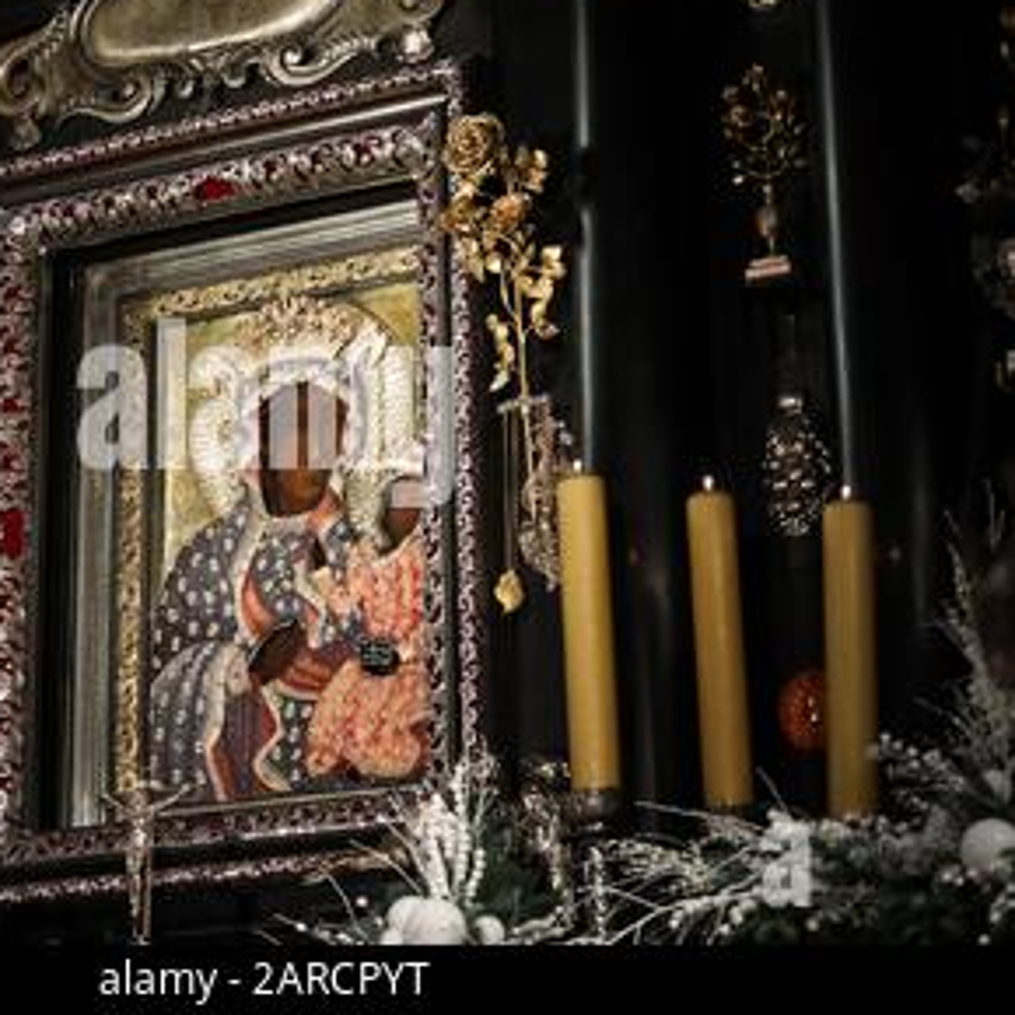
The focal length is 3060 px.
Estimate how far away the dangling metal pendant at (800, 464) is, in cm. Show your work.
Edges: (797, 393), (796, 537)
Real span ≈ 30.0 cm
Span in the image = √((797 - 796)² + (537 - 393)²) = 144 px
Distance from the camera = focal length · real span / span in the image = 3060 · 30.0 / 144 = 637.5 cm
